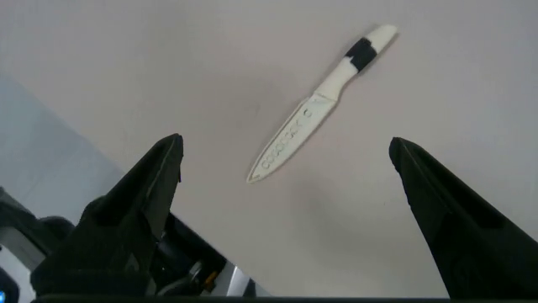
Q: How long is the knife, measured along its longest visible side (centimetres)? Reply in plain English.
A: The estimated length of the knife is 21.8 cm.
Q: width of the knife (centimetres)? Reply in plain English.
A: The estimated width of the knife is 2.6 cm.
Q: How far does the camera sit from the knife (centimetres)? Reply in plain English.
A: The z-distance from the camera to the knife is 28.0 cm.
